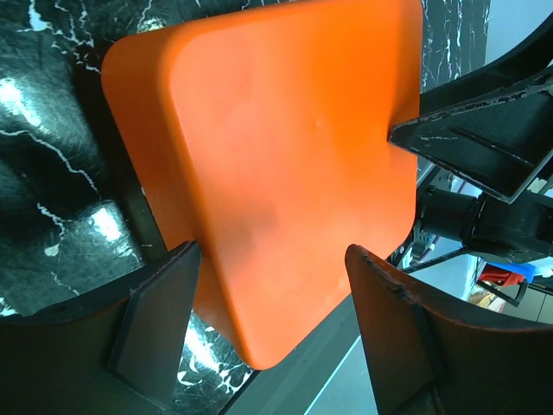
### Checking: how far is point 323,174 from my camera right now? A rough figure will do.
7 in.

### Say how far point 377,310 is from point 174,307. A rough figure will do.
3 in.

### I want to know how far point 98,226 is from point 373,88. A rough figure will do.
7 in.

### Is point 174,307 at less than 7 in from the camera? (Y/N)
Y.

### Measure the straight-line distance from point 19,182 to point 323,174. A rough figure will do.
6 in.

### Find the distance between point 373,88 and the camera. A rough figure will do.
8 in.

